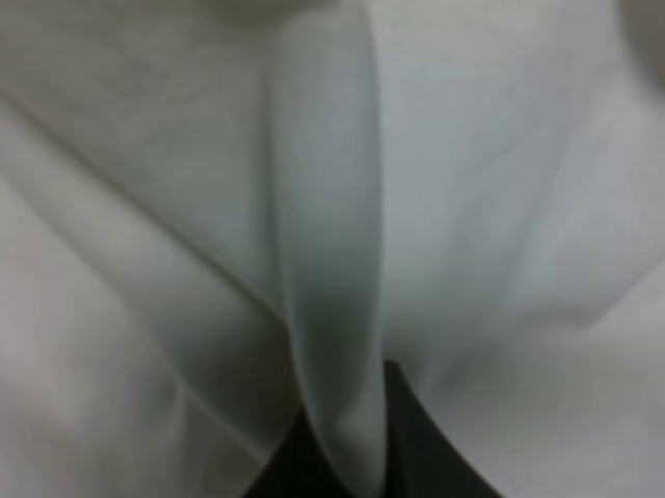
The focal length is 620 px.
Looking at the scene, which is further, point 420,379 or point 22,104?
point 420,379

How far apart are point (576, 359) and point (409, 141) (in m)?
0.066

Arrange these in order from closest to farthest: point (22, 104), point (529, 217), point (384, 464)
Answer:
point (384, 464)
point (22, 104)
point (529, 217)

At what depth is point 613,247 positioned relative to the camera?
5.41 inches

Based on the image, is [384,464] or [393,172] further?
[393,172]

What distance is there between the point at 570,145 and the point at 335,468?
0.283 feet

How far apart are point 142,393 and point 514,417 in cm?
8.4

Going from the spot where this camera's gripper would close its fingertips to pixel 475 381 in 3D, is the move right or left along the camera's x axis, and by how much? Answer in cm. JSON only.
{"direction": "right", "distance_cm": 2.9}

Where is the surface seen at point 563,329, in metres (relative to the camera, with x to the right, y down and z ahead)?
(0.053, 0.017, 0.143)

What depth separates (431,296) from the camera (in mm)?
135

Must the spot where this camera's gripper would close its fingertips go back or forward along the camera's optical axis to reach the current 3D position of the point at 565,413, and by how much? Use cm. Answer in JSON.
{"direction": "forward", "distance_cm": 2.9}

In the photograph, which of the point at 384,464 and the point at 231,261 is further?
the point at 231,261

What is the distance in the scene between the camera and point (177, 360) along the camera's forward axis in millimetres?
128

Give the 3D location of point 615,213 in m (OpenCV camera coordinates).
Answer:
(0.061, -0.009, 0.135)

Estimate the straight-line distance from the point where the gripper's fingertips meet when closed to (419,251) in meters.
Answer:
0.036

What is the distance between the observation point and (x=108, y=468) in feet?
0.433

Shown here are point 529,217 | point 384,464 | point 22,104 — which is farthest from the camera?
point 529,217

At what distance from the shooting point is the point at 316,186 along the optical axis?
0.402ft

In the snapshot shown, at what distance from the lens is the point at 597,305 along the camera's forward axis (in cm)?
14.2

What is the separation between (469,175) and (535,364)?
0.048 metres

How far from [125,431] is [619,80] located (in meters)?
0.124

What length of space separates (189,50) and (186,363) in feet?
0.201

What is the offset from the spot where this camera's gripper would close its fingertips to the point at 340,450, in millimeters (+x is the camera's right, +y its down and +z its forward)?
(-3, -3, -32)

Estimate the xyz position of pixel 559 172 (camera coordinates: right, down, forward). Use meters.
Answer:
(0.048, -0.017, 0.133)

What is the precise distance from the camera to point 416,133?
123 mm

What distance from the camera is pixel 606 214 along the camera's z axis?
135mm

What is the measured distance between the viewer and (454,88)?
12.2 cm
